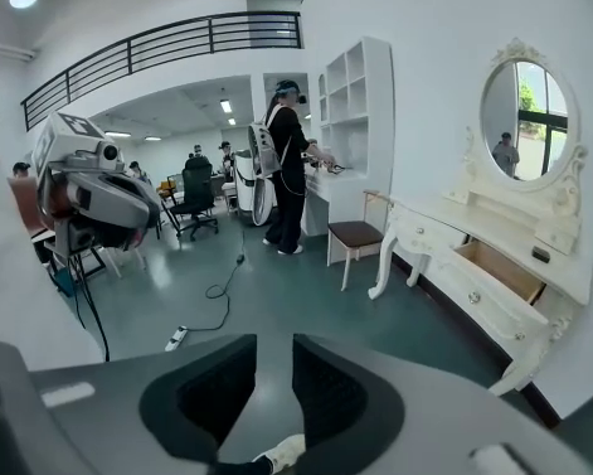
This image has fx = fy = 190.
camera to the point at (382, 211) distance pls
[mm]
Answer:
1648 millimeters
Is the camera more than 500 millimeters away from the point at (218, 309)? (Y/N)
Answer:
Y
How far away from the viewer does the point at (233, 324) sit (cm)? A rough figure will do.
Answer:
122 centimeters
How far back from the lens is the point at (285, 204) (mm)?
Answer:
1785 millimeters
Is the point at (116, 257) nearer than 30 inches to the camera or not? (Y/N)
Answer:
N
